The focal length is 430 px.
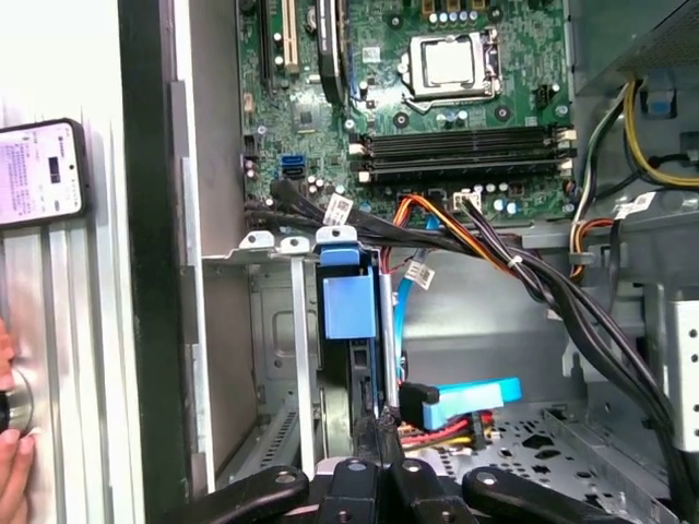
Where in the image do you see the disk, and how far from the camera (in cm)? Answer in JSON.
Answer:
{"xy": [356, 378], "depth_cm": 18.9}

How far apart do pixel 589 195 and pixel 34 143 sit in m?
0.426

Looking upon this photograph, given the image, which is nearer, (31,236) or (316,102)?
(316,102)

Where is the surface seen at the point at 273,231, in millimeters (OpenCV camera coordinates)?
(-56, -27, 327)

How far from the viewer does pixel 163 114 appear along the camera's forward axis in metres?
0.169

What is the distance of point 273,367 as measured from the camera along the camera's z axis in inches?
13.33

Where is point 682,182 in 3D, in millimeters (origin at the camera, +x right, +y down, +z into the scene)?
(214, -55, 275)

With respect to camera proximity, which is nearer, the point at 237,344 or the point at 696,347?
the point at 696,347

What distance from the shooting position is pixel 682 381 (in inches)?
6.76

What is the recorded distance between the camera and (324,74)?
0.260 m

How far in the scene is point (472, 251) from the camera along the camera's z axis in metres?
0.271

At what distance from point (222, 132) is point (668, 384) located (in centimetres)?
27.6

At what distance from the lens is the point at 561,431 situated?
0.938ft

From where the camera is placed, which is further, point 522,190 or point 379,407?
point 522,190

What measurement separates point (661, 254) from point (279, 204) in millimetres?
240

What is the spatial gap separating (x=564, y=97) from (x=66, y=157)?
384mm

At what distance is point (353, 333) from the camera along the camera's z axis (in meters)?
0.184

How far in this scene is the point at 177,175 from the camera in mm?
173
